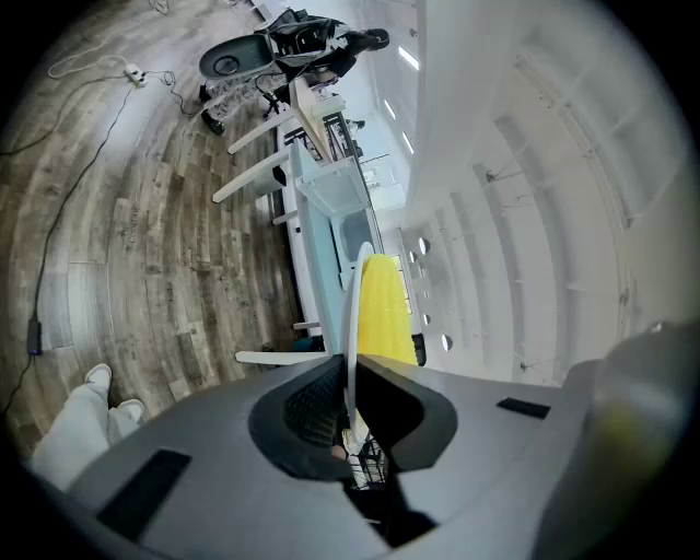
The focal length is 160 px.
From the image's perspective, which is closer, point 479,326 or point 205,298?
point 205,298

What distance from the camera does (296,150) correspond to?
70.1cm

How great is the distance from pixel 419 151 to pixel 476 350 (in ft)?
20.141

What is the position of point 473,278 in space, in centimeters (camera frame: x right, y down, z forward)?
(394.9, 0.0, 457.3)

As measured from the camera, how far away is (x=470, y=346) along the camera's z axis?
4.846 meters

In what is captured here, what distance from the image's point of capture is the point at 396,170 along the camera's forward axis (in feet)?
15.064

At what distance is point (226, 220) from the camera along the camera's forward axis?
1031mm

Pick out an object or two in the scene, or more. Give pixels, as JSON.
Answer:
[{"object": "plate", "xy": [352, 312]}, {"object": "corn", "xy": [385, 312]}]

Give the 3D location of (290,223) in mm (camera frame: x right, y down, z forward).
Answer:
(-699, -649, 1841)

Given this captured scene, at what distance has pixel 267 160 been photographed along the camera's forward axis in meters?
0.771

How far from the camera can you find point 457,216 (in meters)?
4.652

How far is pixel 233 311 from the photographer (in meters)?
0.981

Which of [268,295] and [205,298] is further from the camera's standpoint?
[268,295]

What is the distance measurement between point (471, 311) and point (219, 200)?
6578 millimetres

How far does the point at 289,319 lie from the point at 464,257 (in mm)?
5637

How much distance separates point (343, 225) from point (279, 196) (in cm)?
133.7

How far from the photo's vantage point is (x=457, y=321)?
5.972 metres

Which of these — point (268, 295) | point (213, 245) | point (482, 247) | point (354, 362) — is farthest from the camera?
point (482, 247)
